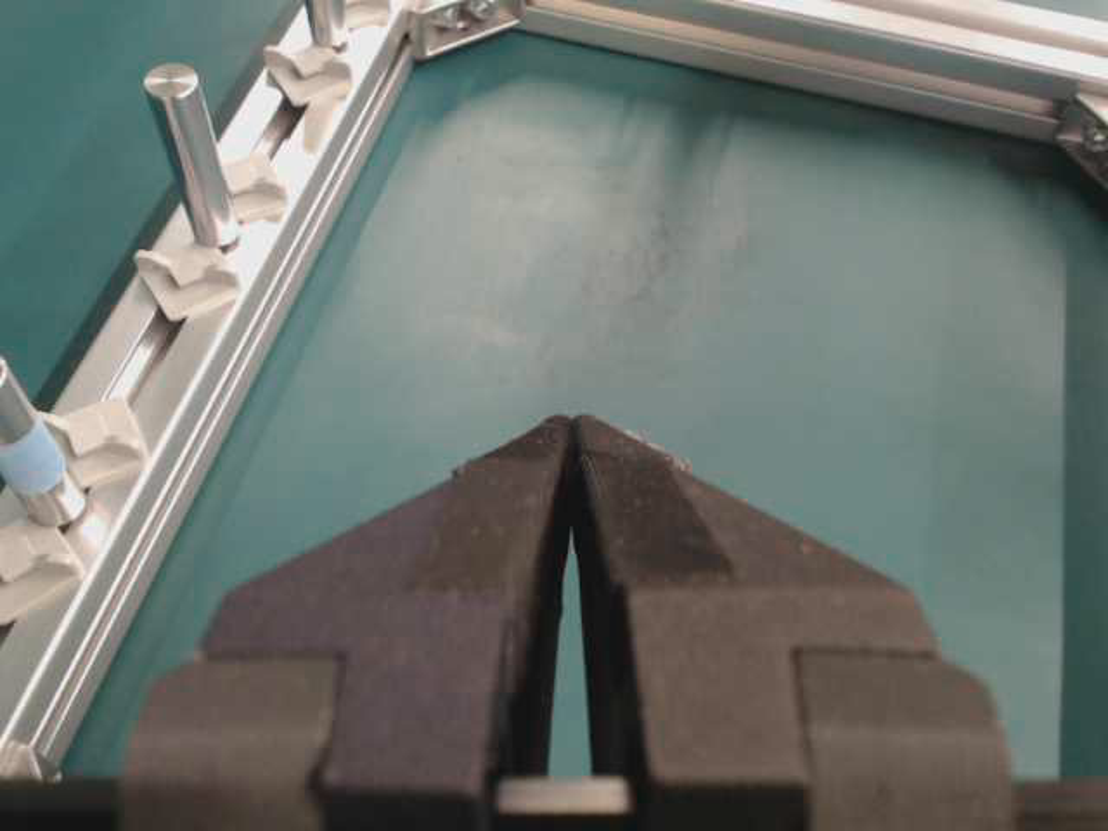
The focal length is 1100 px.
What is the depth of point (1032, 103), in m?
0.349
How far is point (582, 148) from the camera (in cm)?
34.6
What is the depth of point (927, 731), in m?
0.069
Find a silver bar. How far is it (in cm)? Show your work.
Location: (175, 94)
Opposite edges: (171, 162), (216, 149)
Size in the image = sqrt((216 - 171)**2 + (162 - 149)**2) = 47 px
Real size ~ 1.1 cm
Distance from the camera = focal length * real size / size in the image = 1100 * 1.1 / 47 = 25.7 cm
